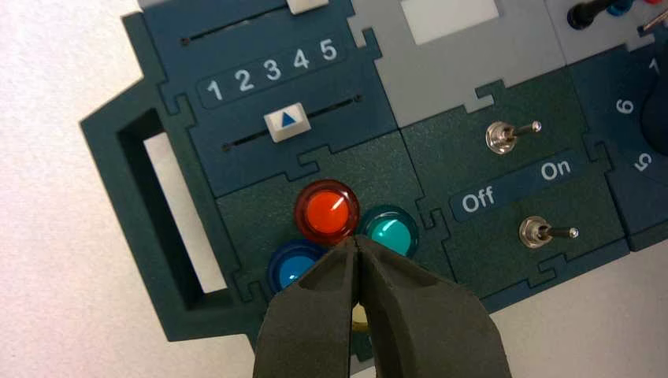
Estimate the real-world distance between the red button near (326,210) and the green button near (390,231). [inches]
1.3
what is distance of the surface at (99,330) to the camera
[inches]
9.8
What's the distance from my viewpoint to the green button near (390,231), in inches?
6.6
